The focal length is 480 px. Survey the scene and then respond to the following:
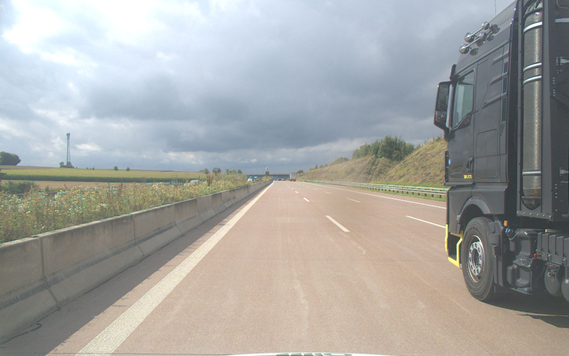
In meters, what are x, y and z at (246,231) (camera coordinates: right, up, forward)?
(-1.22, -1.54, 13.71)

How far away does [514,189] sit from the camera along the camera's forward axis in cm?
547

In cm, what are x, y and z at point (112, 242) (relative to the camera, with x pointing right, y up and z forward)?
(-285, -104, 772)

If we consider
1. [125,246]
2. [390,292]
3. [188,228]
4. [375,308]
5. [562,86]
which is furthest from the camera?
[188,228]

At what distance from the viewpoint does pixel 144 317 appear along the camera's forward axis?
5202mm

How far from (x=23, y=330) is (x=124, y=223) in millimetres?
3798

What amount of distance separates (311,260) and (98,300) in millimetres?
4088

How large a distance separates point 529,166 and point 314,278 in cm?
357

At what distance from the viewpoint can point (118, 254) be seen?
7.88m

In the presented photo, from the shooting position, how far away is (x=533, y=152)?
16.6 ft

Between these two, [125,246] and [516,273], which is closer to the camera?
[516,273]

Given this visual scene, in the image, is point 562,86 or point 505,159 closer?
point 562,86

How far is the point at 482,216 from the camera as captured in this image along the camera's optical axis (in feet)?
20.6

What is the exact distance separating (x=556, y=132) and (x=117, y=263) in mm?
6288

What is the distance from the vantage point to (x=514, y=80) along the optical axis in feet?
18.6

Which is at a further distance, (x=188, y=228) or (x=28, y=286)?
(x=188, y=228)

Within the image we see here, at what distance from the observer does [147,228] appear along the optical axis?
9.81 metres

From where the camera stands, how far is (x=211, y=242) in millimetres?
11337

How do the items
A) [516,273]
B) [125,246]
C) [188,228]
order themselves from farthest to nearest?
[188,228], [125,246], [516,273]

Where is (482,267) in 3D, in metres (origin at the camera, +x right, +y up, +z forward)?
(2.56, -1.16, 6.34)

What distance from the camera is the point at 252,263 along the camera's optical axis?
8.67 metres

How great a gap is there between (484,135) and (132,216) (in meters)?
6.16

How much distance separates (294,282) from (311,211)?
15454mm
